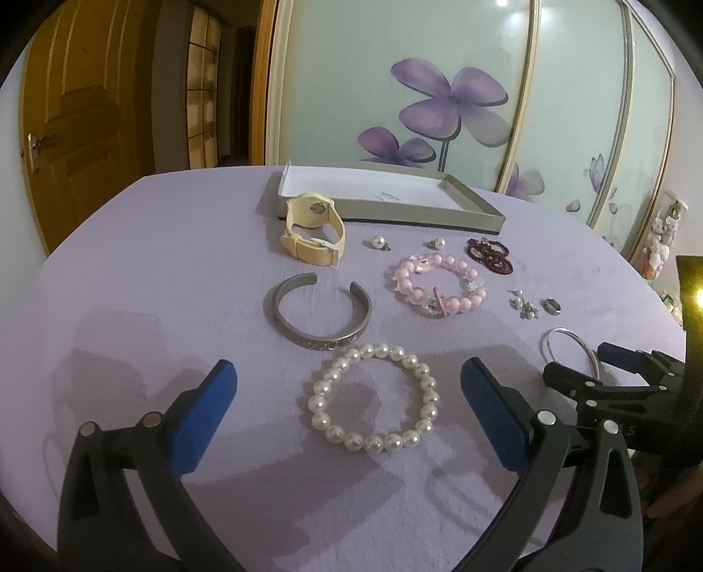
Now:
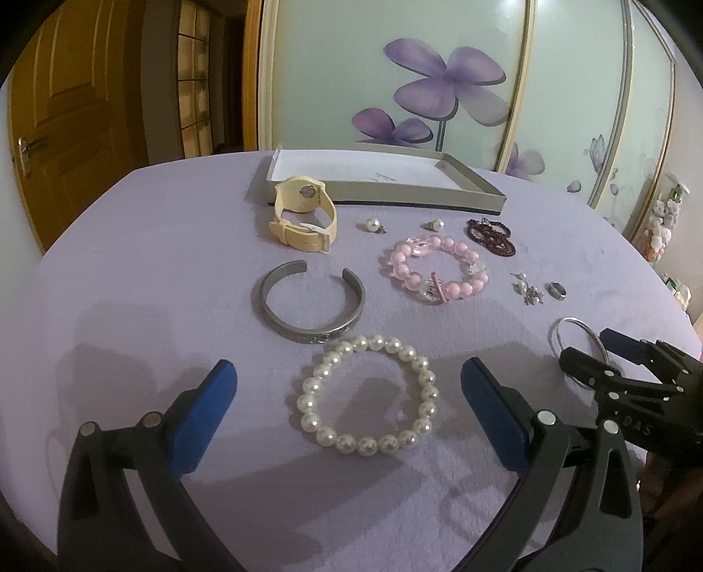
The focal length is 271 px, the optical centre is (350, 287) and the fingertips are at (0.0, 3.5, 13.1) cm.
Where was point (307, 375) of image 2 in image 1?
[317, 379]
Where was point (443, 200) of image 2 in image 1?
[445, 220]
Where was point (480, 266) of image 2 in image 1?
[478, 283]
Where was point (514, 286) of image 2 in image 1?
[511, 302]
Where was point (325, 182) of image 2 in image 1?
[334, 200]
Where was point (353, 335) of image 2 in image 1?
[360, 343]
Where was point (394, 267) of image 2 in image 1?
[398, 282]
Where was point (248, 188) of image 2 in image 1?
[258, 201]
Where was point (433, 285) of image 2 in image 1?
[435, 299]
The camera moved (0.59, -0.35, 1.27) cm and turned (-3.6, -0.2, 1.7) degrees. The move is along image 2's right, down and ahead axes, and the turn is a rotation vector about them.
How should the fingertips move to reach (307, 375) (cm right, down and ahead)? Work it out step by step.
In image 1: (317, 379)
Lens distortion: small
Without the rotation = (317, 379) rotated by (3.6, 0.2, -1.7) degrees = (321, 361)
Disparity in x = 321 − 307 = 14 px
Pixels from centre = 321 − 350 = -29 px
Depth = (focal length × move right − pixels from centre × move ahead) ÷ disparity = (271 × 0.59 − (-29) × 1.27) ÷ 14 = (159.89 − (-36.83)) ÷ 14 = 196.72 ÷ 14 = 14.1 cm
Right of the camera ≈ -2.4 cm
Down from the camera ≈ 4.8 cm
Offset = (right, down, depth) − fingertips = (-2.4, 4.8, 14.1) − (0.0, 3.5, 13.1) = (-2.4, 1.3, 1.0) cm
If I closed now, would that point be between the fingertips? maybe
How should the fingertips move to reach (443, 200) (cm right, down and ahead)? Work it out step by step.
In image 1: (445, 220)
Lens distortion: small
Without the rotation = (445, 220) rotated by (3.6, 0.2, -1.7) degrees = (445, 199)
Disparity in x = 445 − 443 = 2 px, too small to triangulate
Depth by eye ≈ 29.1 cm
Right of the camera ≈ 10.9 cm
Down from the camera ≈ -10.1 cm
Offset = (right, down, depth) − fingertips = (10.9, -10.1, 29.1) − (0.0, 3.5, 13.1) = (10.9, -13.6, 16.0) cm
If I closed now, would that point be between the fingertips? no
